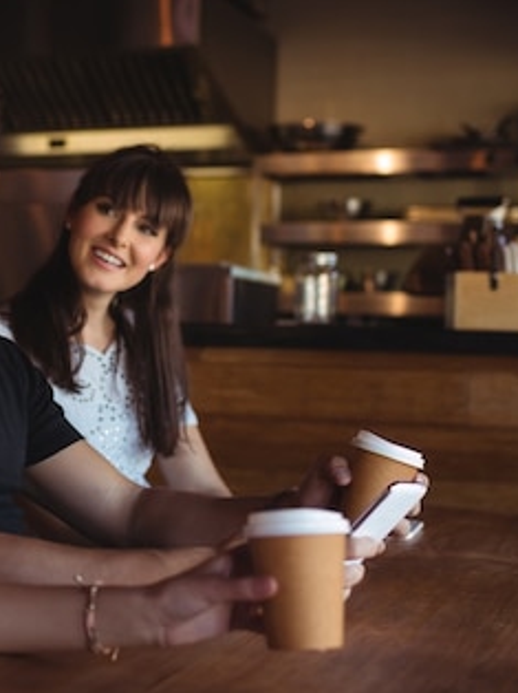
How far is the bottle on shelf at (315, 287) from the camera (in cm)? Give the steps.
Edges: (318, 251), (318, 324)
Real size: about 30.1 cm
Size in the image = 324 - 251 = 73 px
Focal length: about 1300 px
Distance = focal length * real size / size in the image = 1300 * 30.1 / 73 = 536.0 cm
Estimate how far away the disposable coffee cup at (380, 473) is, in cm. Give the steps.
Edges: (389, 440), (355, 526)
Real size: about 11.0 cm
Size in the image = sqrt((389 - 355)^2 + (526 - 440)^2) = 92 px
Distance = focal length * real size / size in the image = 1300 * 11.0 / 92 = 155.4 cm
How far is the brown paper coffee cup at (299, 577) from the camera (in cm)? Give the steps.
Edges: (296, 508), (296, 650)
Real size: about 12.3 cm
Size in the image = 650 - 508 = 142 px
Distance = focal length * real size / size in the image = 1300 * 12.3 / 142 = 112.6 cm
